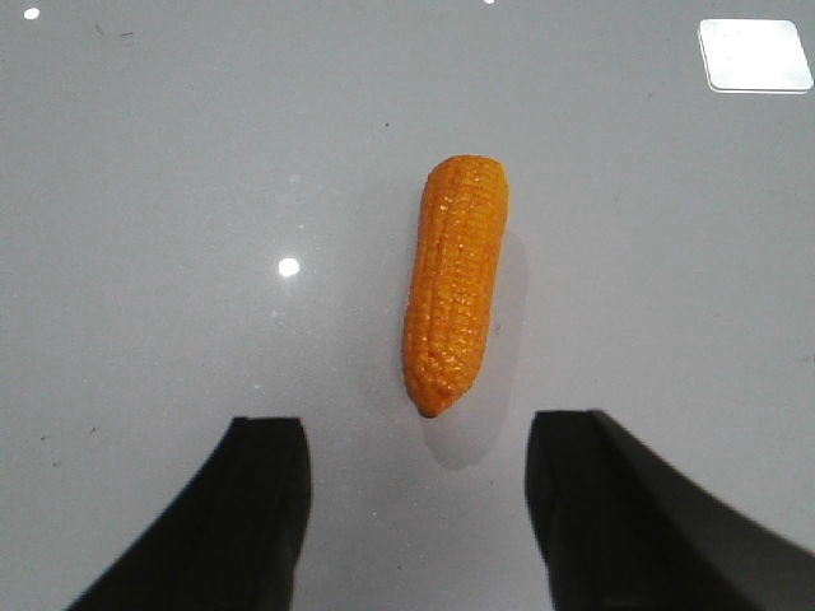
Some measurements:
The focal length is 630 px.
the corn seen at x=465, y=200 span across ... 3.7 centimeters
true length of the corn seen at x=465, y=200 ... 12.9 centimeters
